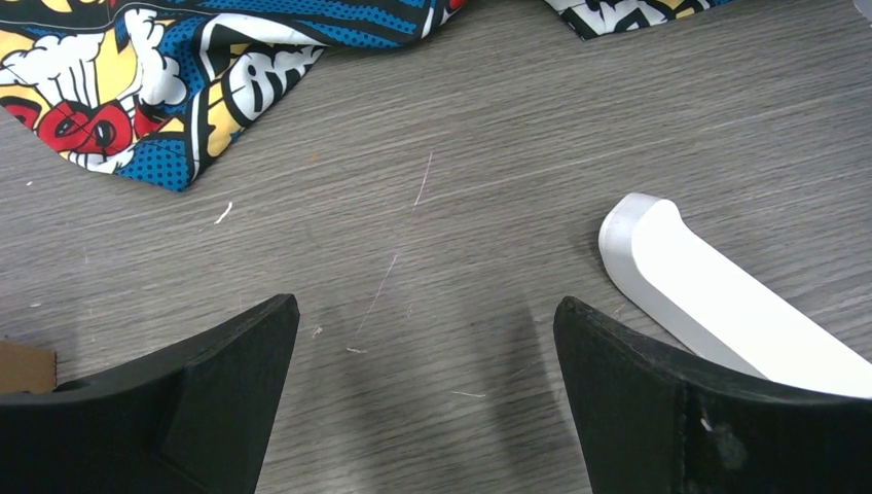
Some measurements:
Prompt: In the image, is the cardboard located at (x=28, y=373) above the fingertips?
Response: No.

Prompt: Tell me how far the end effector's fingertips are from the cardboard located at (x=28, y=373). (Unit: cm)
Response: 15.5 cm.

